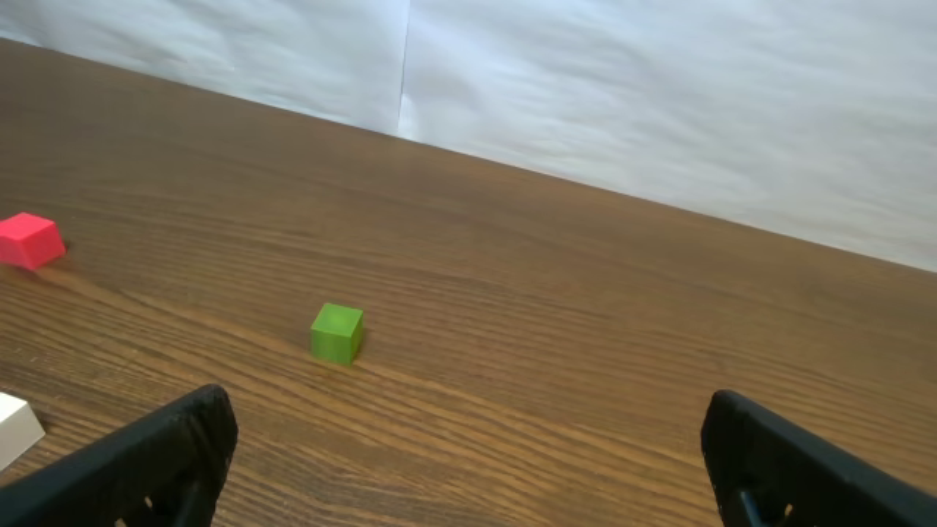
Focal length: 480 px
Starting at the green cube at pixel (340, 321) in the picture, which direction, right or left, leads horizontally to the red cube at pixel (31, 240)?

Left.

With x counting up from the image's left edge, would assigning the red cube at pixel (31, 240)'s x to the green cube at pixel (340, 321) by mistake give an x that is too large or too small?

Too small.

Which of the green cube at pixel (340, 321) or the red cube at pixel (31, 240) would a wiper moving downward from the image's top border reach sooner?

The red cube.

Reading the picture upward from its lower edge, which comes last, the red cube at pixel (31, 240) or the green cube at pixel (340, 321)?

The red cube.

